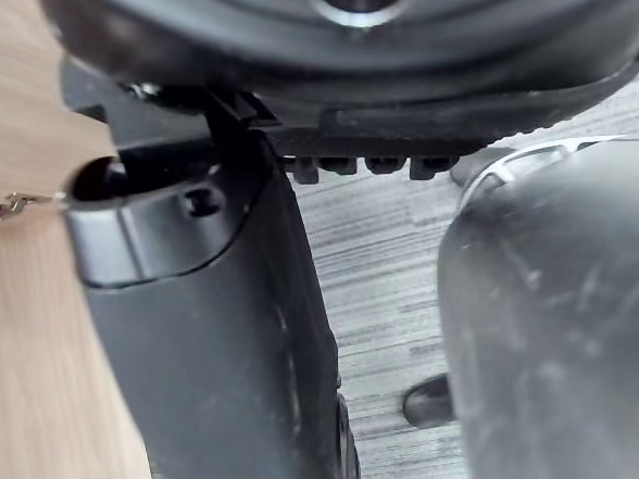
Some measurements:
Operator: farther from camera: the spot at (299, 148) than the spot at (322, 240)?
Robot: no
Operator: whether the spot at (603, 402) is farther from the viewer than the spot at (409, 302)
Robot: no
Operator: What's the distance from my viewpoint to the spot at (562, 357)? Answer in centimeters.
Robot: ~10.0 centimeters
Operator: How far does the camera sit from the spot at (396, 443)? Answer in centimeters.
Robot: ~52.8 centimeters
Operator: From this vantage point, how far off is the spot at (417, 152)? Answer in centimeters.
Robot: ~7.8 centimeters
